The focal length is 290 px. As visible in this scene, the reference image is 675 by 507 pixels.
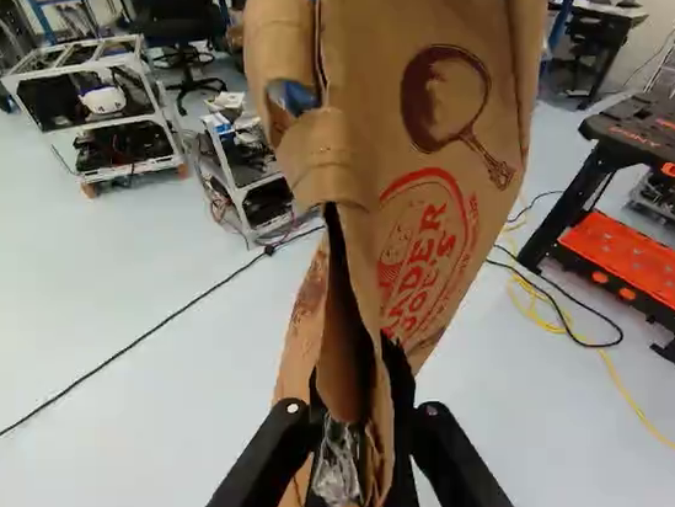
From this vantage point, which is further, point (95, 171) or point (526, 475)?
point (95, 171)

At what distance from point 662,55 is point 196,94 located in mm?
5207

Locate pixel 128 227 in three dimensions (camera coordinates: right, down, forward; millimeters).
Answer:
(-1042, -126, 1565)

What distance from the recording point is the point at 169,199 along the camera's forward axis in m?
1.73

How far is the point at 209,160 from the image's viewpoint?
1.36m

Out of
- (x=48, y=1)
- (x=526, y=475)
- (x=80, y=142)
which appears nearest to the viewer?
(x=526, y=475)

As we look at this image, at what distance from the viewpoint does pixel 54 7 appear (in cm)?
265.2

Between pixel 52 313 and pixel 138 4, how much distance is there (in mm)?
2957

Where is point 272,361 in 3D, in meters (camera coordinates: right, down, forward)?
(-0.229, 0.383, 1.025)

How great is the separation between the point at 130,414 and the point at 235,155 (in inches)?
40.88

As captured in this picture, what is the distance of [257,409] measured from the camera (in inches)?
35.64

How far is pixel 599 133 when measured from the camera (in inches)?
33.49

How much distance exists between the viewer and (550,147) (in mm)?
2180

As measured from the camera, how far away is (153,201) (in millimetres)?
1720

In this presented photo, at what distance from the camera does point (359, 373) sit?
0.12 meters

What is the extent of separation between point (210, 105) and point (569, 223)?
1778 mm

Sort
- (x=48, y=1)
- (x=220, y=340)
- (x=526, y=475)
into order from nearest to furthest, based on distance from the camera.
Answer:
(x=526, y=475)
(x=220, y=340)
(x=48, y=1)

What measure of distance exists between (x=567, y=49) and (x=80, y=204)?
4.98 meters

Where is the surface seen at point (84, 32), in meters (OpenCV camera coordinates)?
(-2.206, -1.922, 2.828)

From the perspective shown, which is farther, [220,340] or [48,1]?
[48,1]

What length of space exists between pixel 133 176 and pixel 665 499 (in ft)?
8.96

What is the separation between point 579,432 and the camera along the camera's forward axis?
0.79m

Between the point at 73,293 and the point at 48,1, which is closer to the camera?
the point at 73,293
